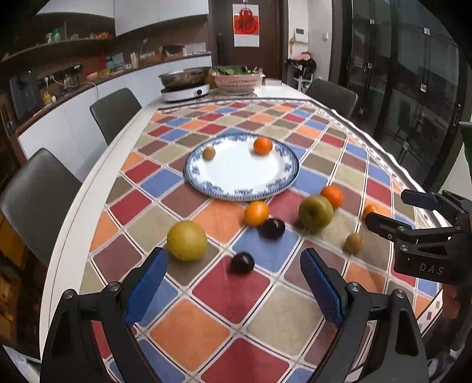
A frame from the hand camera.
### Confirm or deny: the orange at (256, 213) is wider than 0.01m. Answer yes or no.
Yes

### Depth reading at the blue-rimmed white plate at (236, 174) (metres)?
0.330m

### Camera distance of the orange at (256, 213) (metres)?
0.238m

